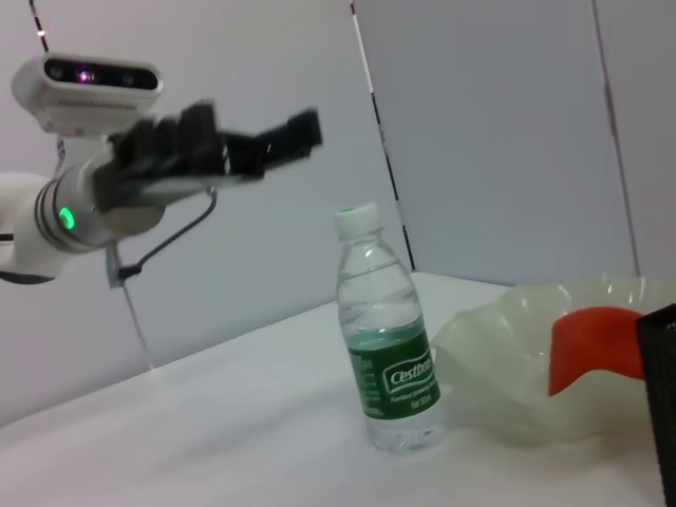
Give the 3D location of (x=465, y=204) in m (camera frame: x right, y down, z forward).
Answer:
(0.153, -0.065, 0.818)

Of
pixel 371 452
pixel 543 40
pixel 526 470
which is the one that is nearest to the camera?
pixel 526 470

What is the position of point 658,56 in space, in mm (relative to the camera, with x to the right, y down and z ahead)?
(254, -161, 523)

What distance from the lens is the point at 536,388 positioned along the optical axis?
19.85 inches

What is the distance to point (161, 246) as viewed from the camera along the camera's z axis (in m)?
0.843

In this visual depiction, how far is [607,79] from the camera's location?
0.574 metres

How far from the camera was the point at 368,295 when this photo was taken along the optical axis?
44.4cm

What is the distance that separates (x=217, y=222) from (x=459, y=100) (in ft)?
1.165

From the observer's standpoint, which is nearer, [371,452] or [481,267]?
[371,452]

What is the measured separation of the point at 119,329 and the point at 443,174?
0.468 metres

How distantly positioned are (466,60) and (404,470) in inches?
18.95

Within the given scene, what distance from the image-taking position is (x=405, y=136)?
0.895 metres

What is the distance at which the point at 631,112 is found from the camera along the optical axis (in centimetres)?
56.2

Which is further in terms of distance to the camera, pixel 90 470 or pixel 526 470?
pixel 90 470

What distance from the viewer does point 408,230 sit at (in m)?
0.966

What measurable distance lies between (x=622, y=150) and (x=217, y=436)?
446mm

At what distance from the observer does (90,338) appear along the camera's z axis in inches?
32.45

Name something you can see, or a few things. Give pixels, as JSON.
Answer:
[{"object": "upright clear plastic bottle", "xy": [391, 343]}]
